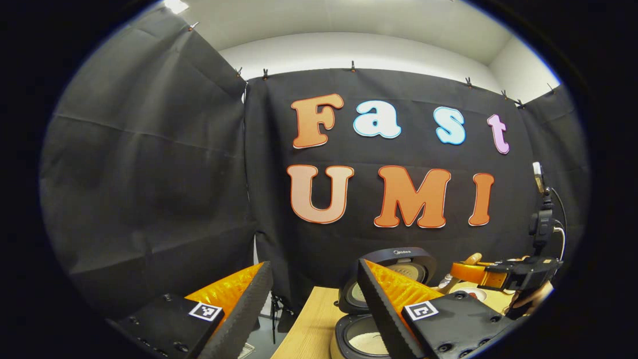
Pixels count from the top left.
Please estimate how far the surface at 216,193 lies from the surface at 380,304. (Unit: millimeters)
approximately 776 mm
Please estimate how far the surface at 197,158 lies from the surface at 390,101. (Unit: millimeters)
approximately 944 mm
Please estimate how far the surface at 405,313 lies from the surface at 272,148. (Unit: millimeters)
approximately 994 mm
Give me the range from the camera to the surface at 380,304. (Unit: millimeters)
approximately 85 mm
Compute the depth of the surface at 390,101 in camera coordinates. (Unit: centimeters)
approximately 82.3 cm
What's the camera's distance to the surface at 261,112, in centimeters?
approximately 97.8 cm
